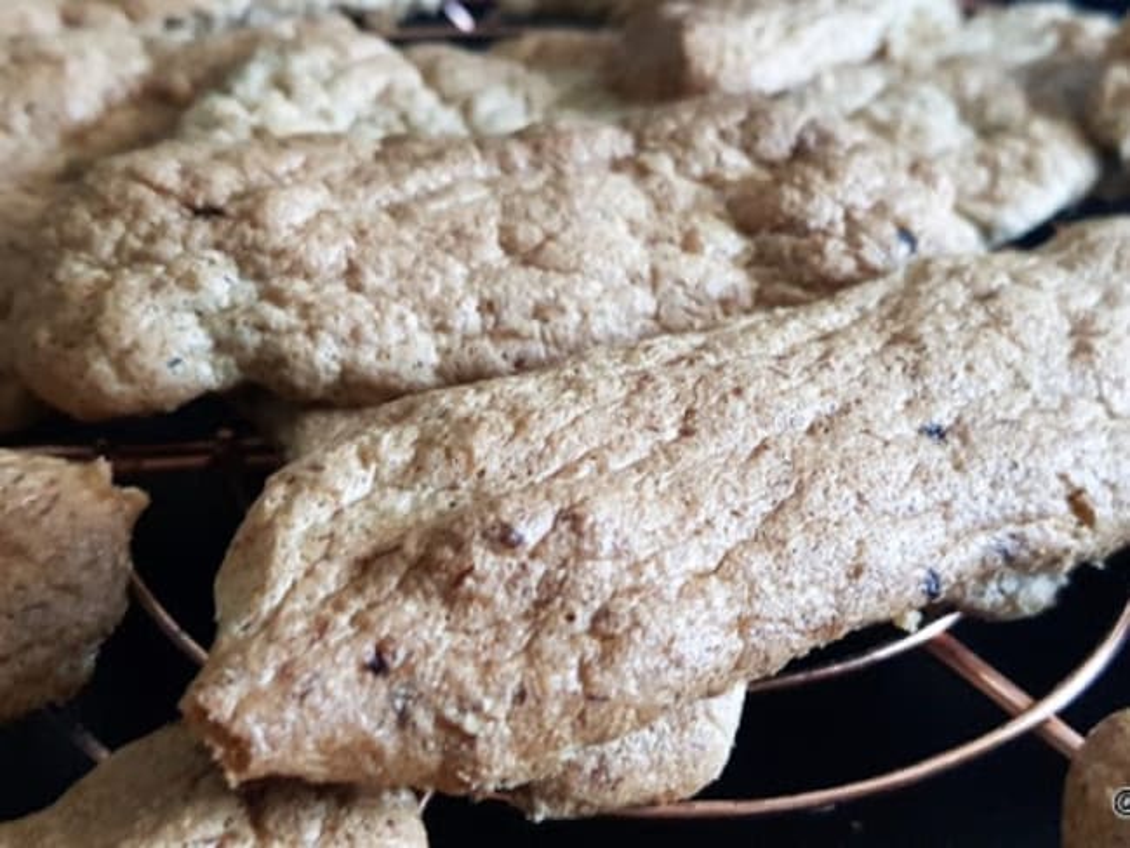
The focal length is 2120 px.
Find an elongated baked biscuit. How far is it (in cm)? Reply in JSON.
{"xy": [491, 266], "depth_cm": 20.9}
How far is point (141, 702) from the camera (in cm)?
20.4
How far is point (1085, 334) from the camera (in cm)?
20.5
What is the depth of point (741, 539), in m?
0.183
